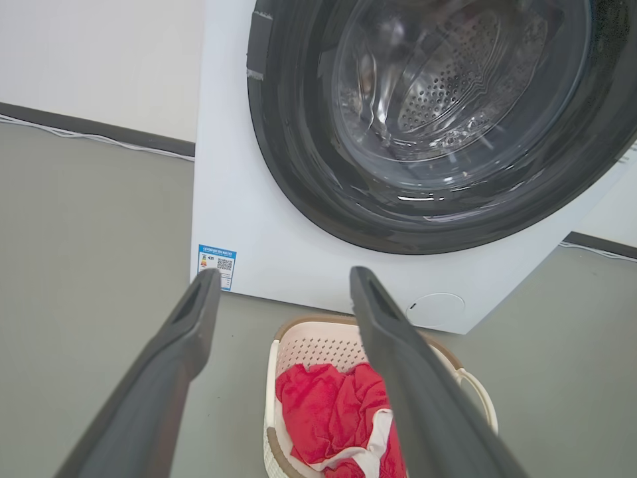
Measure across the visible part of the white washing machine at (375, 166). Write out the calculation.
True size ≈ 62.3 cm
Edge pixels: (195, 166), (629, 166)
Apparent size = 629 - 195 = 434 px
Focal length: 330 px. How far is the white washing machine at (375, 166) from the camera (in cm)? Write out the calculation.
Distance from the camera = focal length × true size / apparent size = 330 × 62.3 / 434 = 47.4 cm
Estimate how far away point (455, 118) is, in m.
0.46
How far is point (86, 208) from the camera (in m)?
0.79
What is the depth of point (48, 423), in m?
0.45
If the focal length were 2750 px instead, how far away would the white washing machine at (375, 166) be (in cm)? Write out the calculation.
Distance from the camera = focal length × true size / apparent size = 2750 × 62.3 / 434 = 394.8 cm
